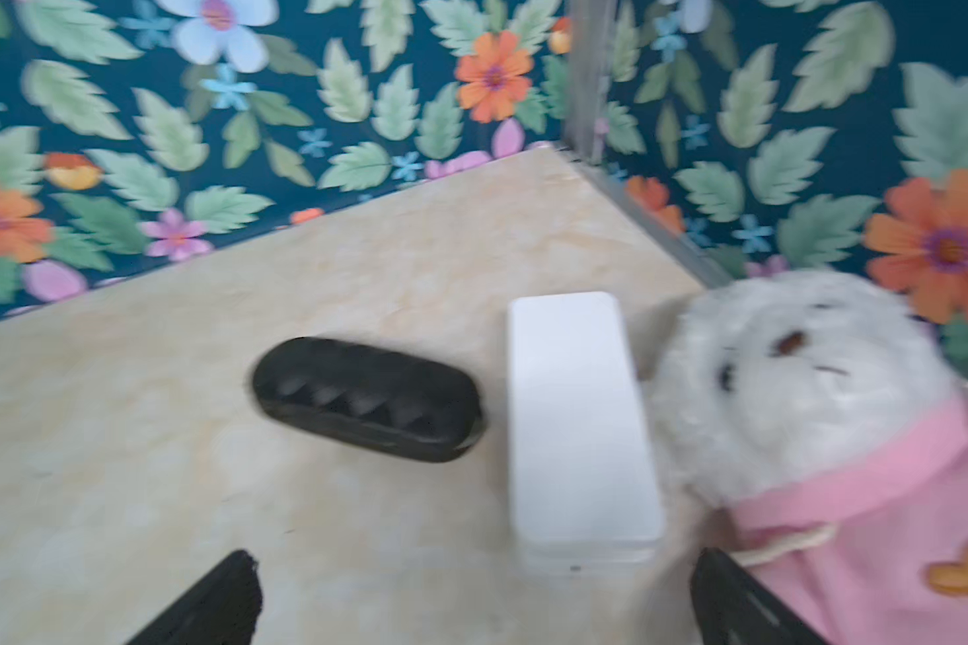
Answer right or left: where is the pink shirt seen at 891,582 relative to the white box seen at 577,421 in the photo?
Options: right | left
right
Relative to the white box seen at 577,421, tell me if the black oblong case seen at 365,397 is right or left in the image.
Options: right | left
left
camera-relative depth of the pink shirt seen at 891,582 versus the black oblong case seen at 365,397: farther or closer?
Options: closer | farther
closer
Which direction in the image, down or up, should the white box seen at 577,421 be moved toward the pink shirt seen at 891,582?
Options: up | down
down
